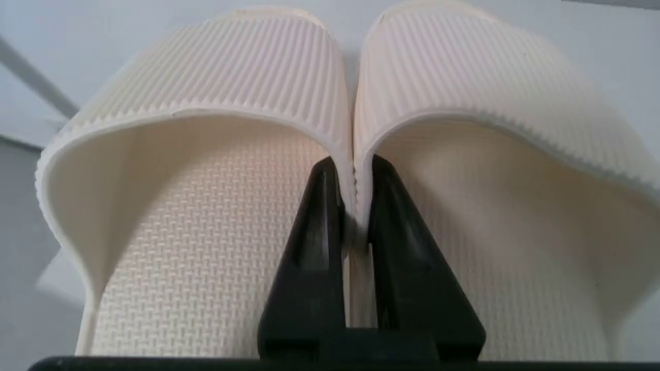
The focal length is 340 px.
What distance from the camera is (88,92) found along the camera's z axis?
38.8 cm

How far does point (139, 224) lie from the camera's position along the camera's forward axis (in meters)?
0.199

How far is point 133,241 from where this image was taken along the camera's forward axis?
194 millimetres

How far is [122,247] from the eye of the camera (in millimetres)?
194

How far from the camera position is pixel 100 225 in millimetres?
193

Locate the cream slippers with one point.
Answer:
(206, 206)

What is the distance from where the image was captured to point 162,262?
17.2 cm

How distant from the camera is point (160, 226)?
184 millimetres
